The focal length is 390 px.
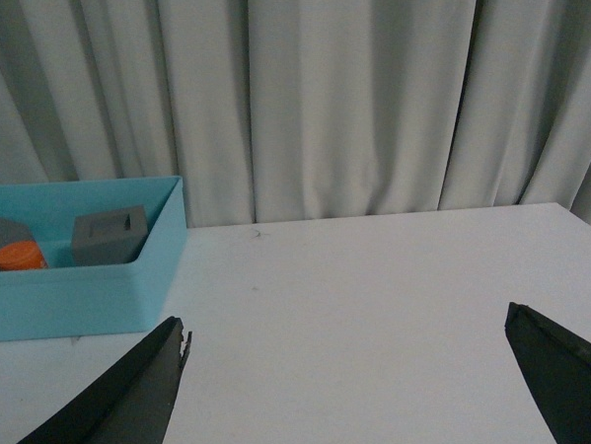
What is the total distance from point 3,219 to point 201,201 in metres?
0.268

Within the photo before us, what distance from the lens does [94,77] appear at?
54.2 centimetres

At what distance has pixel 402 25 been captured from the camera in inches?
20.85

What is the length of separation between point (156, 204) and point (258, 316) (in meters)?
0.258

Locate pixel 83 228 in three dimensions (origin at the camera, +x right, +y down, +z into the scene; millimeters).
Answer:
(-272, 8, 503)

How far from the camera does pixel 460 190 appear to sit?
674 mm

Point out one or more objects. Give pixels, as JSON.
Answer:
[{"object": "box", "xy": [76, 291]}]

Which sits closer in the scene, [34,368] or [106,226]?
[34,368]

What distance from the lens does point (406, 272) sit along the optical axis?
544mm

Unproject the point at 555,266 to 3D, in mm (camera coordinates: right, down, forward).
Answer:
(368, 64, 547)

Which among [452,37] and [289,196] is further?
[289,196]

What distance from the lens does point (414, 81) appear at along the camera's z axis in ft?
1.837

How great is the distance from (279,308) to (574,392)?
1.391 feet

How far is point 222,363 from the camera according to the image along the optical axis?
0.415 m

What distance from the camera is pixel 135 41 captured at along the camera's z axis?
1.664ft

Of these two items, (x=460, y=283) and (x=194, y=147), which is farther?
(x=194, y=147)

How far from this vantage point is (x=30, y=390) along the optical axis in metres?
0.389

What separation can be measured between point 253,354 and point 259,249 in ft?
0.668
